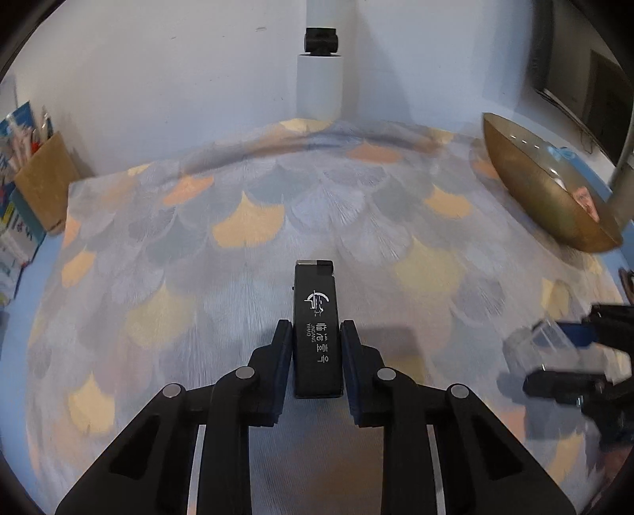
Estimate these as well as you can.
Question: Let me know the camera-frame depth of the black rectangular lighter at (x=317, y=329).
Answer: The black rectangular lighter at (x=317, y=329) sits about 12cm away.

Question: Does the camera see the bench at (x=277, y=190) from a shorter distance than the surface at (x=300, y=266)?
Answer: no

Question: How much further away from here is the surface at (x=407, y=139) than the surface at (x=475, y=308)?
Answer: About 10cm further away.

